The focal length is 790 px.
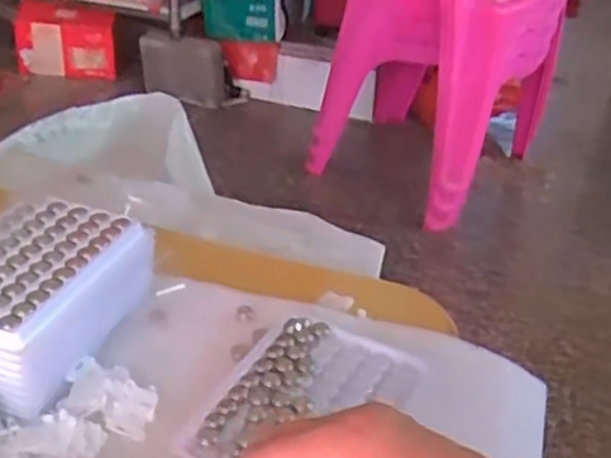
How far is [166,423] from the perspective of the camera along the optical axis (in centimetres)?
40.0

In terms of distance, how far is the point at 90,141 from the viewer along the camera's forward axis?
0.853 meters

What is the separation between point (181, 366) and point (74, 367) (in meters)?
0.059

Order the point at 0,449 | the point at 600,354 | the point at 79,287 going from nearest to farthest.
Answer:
the point at 0,449 → the point at 79,287 → the point at 600,354

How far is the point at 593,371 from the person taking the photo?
1.545 metres

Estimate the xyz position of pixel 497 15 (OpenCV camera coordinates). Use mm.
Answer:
(432, -480, 1819)

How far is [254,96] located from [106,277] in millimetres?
2315

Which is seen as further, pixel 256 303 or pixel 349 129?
pixel 349 129

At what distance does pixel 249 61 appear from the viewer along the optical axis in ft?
8.884

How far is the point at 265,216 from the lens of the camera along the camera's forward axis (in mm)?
701

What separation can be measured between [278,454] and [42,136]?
2.043 ft

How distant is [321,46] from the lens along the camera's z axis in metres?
2.516

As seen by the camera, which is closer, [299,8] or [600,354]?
[600,354]

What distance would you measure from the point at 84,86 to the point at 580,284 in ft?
5.985

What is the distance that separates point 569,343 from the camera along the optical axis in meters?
1.615

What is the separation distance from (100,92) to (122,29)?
236 mm

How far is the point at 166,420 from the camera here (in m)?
0.402

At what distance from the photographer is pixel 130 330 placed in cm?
45.7

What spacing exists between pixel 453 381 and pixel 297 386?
8.8 cm

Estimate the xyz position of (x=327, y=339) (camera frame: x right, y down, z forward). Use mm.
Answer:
(12, 65, 459)

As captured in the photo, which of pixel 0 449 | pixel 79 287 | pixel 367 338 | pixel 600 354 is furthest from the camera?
pixel 600 354

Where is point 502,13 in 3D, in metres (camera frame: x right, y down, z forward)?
(0.443, -0.486, 1.820)

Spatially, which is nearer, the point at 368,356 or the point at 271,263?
the point at 368,356
